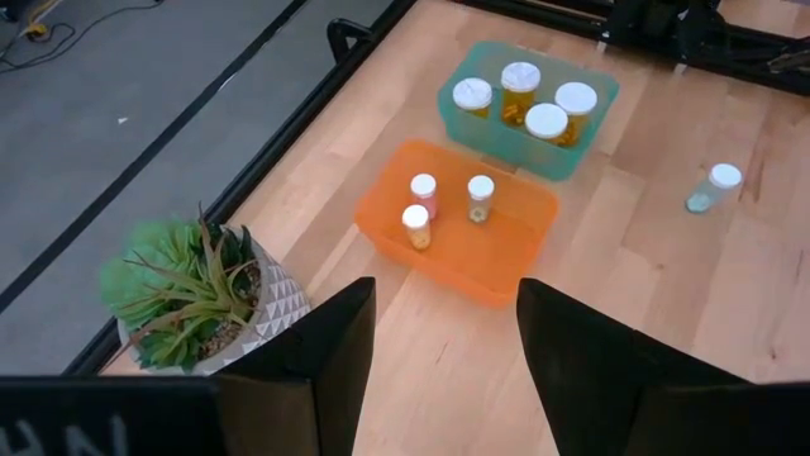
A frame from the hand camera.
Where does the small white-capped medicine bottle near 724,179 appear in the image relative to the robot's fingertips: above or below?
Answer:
above
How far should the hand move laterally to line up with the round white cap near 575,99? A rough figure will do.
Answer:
right by 179mm
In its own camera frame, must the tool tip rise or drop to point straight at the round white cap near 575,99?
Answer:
up
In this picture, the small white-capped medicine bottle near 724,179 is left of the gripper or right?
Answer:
right
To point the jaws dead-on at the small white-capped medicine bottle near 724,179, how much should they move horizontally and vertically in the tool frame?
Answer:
right by 306mm, down by 34mm
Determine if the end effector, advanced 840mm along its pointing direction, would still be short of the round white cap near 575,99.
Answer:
no
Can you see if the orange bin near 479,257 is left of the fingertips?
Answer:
no
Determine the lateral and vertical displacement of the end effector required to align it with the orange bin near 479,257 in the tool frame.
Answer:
right by 68mm, down by 130mm
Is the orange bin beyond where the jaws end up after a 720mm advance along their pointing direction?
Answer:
no
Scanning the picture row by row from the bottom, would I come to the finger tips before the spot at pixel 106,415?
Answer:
no
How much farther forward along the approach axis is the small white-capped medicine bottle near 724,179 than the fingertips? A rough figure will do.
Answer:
305mm
